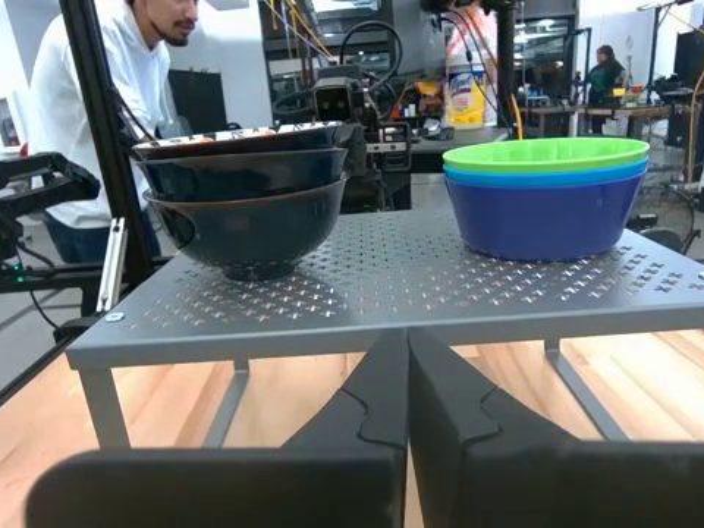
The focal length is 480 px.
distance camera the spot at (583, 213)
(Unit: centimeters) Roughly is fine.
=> 25
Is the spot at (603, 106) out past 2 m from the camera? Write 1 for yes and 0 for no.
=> 1
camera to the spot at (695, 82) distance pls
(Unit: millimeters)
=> 3726
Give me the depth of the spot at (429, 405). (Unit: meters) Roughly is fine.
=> 0.08
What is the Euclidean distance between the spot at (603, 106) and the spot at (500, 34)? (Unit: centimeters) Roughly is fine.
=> 398
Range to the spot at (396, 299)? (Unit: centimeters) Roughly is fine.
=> 24
